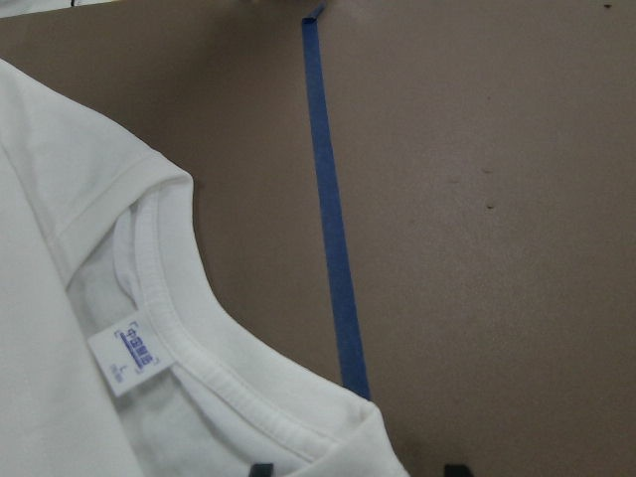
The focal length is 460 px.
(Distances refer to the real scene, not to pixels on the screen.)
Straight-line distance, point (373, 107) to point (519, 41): 10.3 centimetres.
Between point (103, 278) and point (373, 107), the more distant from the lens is point (373, 107).
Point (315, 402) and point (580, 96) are 21.3 centimetres apart.
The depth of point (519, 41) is 27.6 centimetres.
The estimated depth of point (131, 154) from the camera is 25.0 centimetres.
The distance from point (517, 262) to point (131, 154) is 20.2 centimetres.
